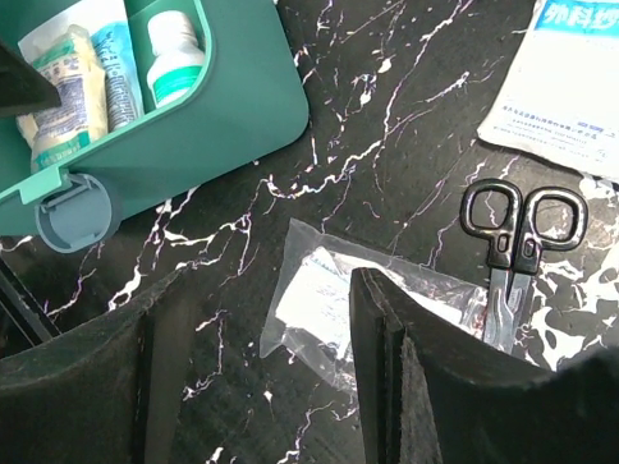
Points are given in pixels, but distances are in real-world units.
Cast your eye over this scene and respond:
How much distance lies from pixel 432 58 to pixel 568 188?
0.340 feet

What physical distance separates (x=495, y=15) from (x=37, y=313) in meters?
0.394

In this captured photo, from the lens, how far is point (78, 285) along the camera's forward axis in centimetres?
38.8

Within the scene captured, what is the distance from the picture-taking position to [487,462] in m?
0.057

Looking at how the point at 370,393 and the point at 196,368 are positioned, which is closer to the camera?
the point at 370,393

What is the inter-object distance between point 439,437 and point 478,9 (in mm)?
273

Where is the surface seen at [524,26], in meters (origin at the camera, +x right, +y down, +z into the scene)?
(0.117, -0.111, 0.269)

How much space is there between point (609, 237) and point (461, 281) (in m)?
0.076

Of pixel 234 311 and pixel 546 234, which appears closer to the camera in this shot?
pixel 546 234

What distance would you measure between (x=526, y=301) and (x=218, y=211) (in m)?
0.197

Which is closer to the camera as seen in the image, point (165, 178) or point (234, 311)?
point (165, 178)

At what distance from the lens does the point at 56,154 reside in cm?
32.5

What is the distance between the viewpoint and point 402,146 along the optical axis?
0.965ft

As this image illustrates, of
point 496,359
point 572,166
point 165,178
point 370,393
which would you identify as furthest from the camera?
point 165,178

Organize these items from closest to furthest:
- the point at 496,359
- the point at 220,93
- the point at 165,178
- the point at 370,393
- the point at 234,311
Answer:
the point at 496,359, the point at 370,393, the point at 220,93, the point at 165,178, the point at 234,311

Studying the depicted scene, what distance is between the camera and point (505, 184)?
0.270 metres

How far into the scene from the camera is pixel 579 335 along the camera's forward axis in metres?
0.259

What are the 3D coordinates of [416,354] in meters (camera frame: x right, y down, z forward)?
(0.017, 0.020, 0.081)

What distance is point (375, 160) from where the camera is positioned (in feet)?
0.984

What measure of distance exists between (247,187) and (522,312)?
18.1cm

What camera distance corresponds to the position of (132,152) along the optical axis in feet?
0.778

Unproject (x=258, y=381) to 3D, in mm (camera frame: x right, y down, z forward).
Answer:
(-33, 97, 327)

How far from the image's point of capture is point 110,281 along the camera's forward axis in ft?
1.231
